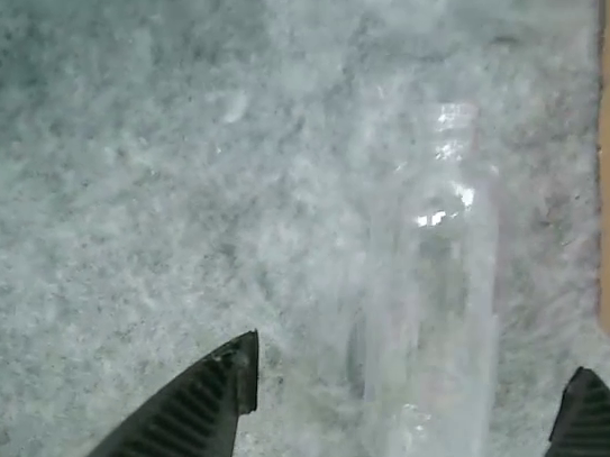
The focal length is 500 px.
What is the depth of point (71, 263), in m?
0.163
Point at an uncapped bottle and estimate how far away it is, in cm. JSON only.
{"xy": [431, 302], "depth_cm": 18.5}
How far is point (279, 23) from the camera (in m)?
0.149
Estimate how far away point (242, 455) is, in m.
0.192
